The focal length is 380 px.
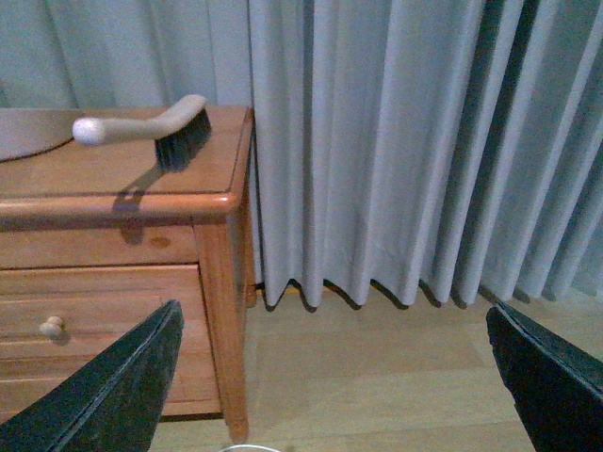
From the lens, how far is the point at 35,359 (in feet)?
1.603

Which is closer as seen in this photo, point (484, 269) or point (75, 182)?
point (75, 182)

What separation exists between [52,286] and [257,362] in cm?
55.8

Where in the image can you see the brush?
(152, 127)

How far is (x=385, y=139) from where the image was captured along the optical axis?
2.464ft

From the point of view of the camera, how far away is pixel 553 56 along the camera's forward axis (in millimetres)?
705

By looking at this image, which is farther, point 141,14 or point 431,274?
point 431,274

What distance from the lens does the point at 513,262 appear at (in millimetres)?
918

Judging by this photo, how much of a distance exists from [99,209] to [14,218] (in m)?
0.092

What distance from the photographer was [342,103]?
29.01 inches

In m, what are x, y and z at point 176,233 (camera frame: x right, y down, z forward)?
(-0.139, 0.003, 0.416)

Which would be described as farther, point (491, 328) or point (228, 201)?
point (228, 201)

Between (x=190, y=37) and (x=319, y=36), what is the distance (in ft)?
0.804

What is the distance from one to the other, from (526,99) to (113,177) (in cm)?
73.2

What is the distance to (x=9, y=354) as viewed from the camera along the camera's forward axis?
48.2 centimetres

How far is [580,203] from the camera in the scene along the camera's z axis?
0.899 m

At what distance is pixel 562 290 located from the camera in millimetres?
1016

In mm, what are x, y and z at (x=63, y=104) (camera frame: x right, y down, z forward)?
(-454, -241, 708)
